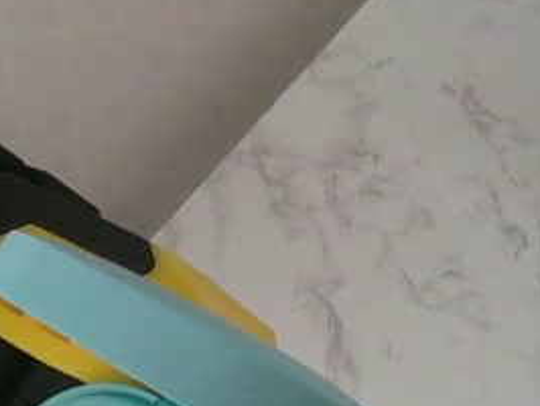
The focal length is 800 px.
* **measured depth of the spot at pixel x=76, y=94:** 26.8 inches
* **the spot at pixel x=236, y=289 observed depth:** 24.1 inches
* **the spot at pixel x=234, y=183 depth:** 26.8 inches
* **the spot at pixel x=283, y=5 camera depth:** 29.0 inches
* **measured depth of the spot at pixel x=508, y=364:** 17.6 inches
